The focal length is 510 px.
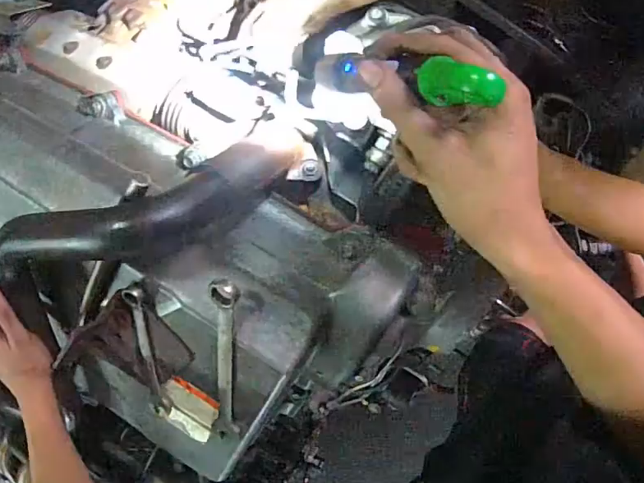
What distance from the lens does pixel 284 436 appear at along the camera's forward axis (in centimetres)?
136.4

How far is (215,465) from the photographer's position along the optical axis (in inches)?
21.35

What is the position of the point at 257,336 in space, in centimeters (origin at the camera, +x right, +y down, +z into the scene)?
(-5.5, 8.1, 42.4)

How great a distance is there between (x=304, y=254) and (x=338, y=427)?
122.1cm

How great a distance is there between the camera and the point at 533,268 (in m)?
0.269

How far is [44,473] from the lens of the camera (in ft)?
1.290

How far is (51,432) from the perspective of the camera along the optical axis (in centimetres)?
42.3

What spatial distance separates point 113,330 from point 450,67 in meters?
0.406

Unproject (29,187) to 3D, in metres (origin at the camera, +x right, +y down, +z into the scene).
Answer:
(-0.291, -0.068, 0.449)

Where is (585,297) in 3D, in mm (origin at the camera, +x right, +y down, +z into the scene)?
(154, 26, 266)

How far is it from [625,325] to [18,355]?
1.709 ft

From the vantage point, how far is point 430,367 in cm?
93.0

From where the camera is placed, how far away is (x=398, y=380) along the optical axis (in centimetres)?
95.5

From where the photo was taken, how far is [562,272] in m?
0.265

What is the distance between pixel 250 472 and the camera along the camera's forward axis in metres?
1.275
